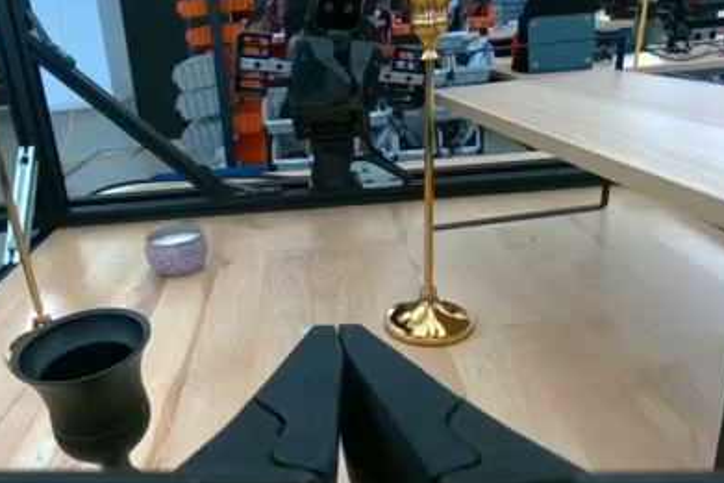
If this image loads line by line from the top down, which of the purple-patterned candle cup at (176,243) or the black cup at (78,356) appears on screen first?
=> the purple-patterned candle cup
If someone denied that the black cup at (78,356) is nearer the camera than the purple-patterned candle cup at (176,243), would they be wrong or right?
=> wrong
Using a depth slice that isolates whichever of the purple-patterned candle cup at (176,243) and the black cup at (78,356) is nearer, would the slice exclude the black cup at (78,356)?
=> no
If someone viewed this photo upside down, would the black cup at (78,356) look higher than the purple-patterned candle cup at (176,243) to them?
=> yes
